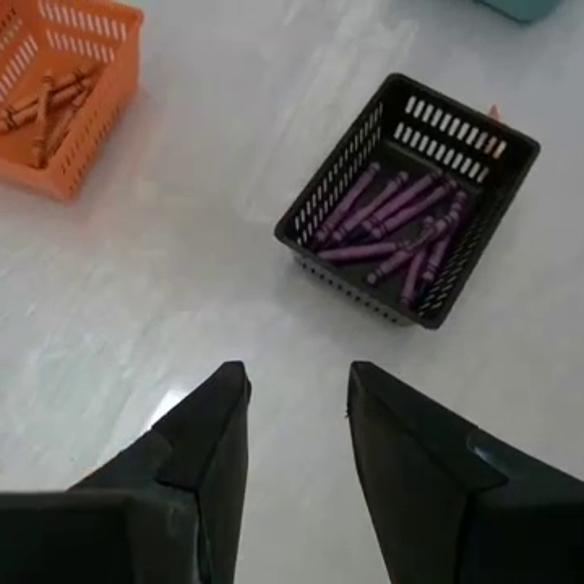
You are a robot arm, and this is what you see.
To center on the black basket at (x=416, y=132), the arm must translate right.
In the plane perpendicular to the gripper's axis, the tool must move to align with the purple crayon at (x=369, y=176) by 76mm right and 6mm up.
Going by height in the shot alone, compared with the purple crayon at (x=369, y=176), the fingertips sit lower.
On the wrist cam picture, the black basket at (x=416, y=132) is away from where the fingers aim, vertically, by 37mm up.
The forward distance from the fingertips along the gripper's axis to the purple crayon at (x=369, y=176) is 294mm.
